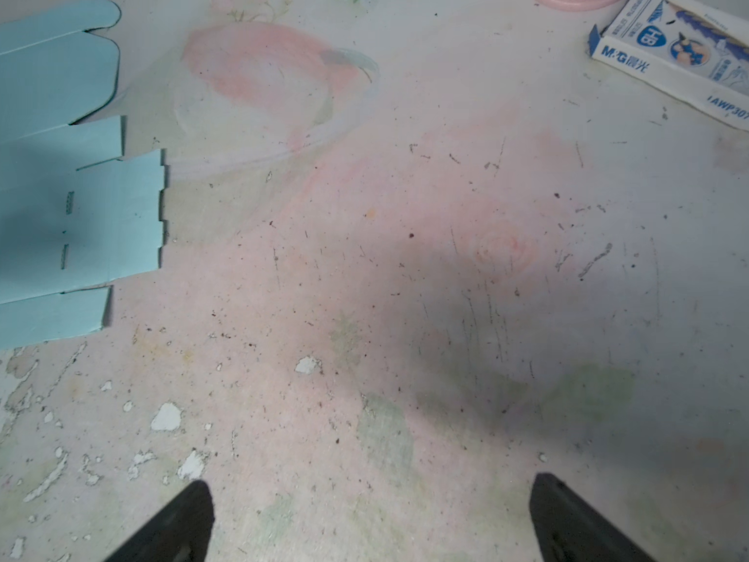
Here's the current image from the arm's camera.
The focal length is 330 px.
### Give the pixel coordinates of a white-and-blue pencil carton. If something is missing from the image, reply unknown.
(712, 66)

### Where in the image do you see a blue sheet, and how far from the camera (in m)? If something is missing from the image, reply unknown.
(19, 228), 0.28 m

